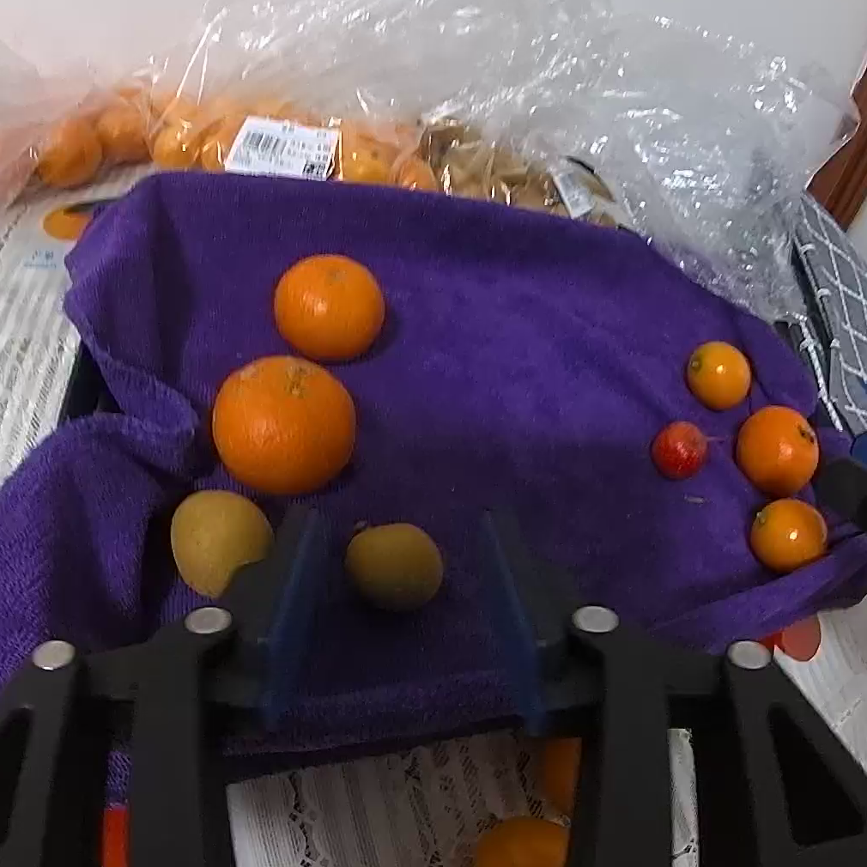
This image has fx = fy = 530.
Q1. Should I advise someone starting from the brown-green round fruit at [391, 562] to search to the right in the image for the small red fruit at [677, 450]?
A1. Yes.

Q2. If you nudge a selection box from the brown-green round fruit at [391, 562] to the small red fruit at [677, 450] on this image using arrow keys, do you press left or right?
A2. Right.

